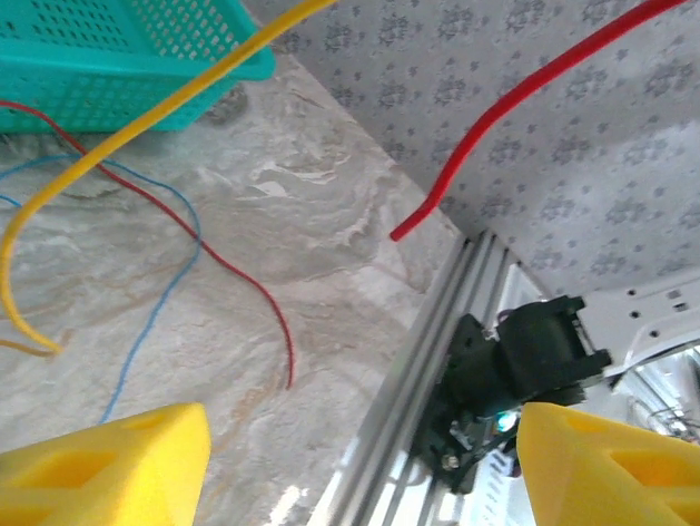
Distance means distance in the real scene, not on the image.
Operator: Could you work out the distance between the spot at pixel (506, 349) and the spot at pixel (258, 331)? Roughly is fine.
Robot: about 8 inches
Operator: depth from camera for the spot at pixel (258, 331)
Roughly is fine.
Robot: about 14 inches
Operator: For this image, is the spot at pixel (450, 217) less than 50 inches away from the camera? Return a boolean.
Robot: true
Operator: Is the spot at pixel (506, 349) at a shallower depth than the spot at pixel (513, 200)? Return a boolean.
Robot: true
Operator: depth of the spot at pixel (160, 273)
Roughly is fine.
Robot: about 13 inches
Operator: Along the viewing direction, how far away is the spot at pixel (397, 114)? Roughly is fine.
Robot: about 26 inches
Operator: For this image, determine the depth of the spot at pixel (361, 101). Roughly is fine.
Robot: about 27 inches
